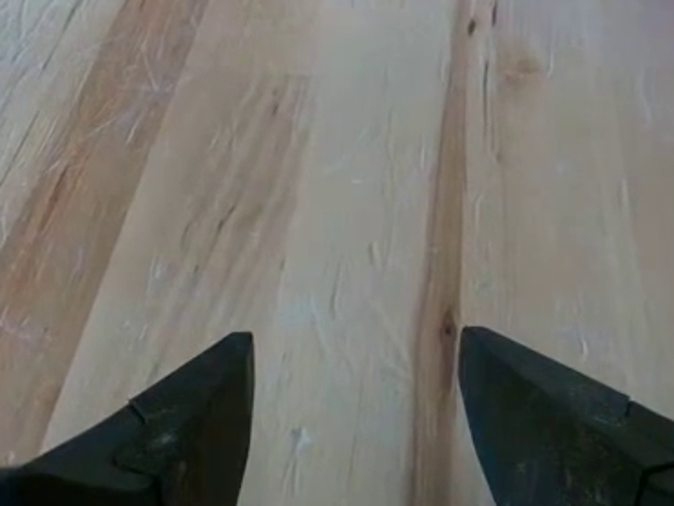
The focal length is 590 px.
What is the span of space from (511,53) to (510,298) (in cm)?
8.8

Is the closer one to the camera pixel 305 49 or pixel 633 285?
pixel 633 285

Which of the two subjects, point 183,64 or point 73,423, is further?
point 183,64

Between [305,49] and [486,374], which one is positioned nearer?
[486,374]

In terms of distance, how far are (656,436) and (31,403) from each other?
4.74 inches

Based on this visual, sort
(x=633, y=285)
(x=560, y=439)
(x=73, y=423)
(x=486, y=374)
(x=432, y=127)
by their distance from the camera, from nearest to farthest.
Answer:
(x=560, y=439), (x=486, y=374), (x=73, y=423), (x=633, y=285), (x=432, y=127)

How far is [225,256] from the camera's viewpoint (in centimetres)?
14.8

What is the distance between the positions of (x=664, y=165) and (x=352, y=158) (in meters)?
0.087

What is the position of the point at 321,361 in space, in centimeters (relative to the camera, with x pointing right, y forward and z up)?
(-0.4, 13.5, -2.5)

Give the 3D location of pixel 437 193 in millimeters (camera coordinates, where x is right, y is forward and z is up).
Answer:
(27, 161, 16)

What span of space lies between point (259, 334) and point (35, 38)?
0.426 feet

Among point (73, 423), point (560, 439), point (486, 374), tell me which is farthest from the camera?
point (73, 423)

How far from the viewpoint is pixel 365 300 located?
14.4 cm

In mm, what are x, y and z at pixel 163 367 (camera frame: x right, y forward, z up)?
(-40, 132, -26)

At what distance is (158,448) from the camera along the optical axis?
6.1 cm

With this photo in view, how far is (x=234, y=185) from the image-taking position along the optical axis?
6.27 inches

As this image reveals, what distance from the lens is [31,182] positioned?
157mm

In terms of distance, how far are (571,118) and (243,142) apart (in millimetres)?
96

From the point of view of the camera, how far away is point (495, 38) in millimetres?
193

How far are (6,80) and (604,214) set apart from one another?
0.180m

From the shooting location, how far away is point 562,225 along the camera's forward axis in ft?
0.516

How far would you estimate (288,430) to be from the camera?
0.127 metres

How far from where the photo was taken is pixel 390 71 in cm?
18.4
